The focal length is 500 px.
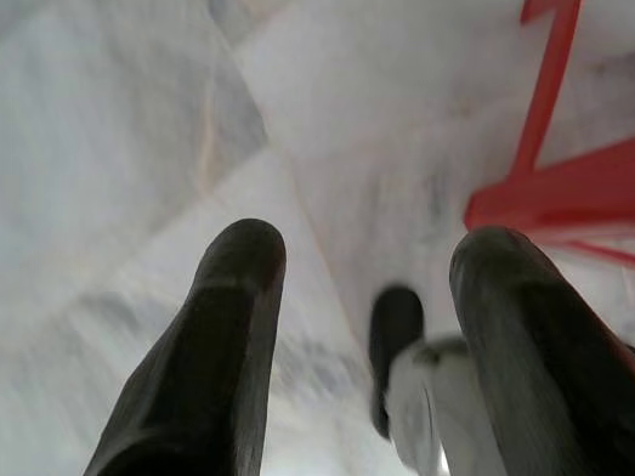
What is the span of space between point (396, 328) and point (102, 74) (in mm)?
526

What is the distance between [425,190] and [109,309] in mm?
463

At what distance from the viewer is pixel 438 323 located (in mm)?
668

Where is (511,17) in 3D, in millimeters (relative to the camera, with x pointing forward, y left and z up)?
(662, -266, 302)

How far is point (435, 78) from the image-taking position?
66.5 centimetres

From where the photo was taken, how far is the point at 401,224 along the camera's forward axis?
2.192 feet

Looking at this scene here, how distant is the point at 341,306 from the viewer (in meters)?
0.672

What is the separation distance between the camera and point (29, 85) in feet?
2.275

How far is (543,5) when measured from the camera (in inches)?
24.03

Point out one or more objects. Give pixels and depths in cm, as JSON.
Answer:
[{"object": "marble floor", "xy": [89, 101], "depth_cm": 68.8}]

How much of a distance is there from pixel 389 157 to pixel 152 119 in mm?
328

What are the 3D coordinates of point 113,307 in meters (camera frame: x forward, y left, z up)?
(0.691, 0.281, -0.096)

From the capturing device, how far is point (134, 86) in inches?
26.94

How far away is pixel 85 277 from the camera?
69.2 centimetres

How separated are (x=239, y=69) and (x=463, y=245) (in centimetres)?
61.3
